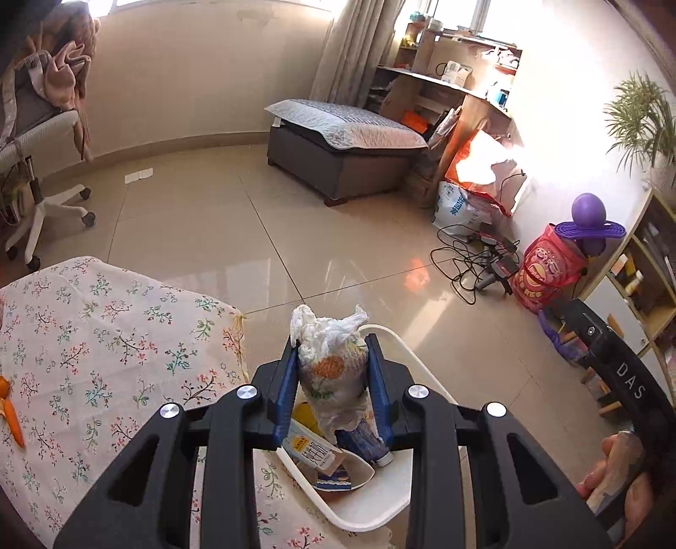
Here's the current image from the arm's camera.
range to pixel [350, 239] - 0.958 m.
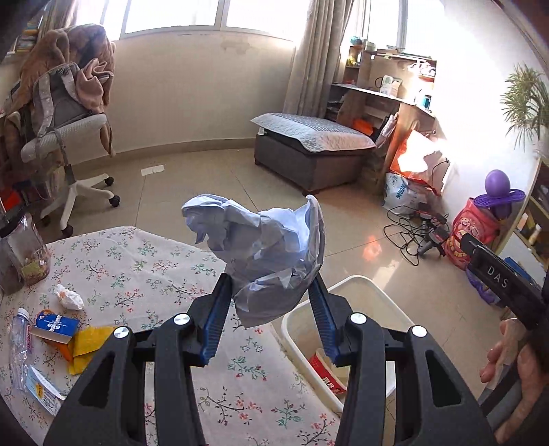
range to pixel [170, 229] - 0.839 m.
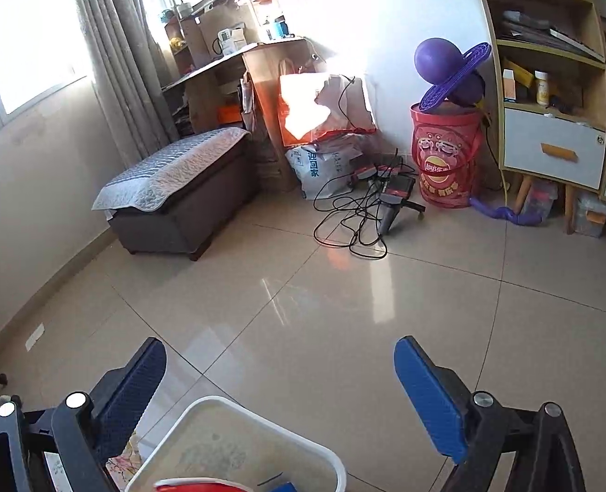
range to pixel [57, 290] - 1.236 m.
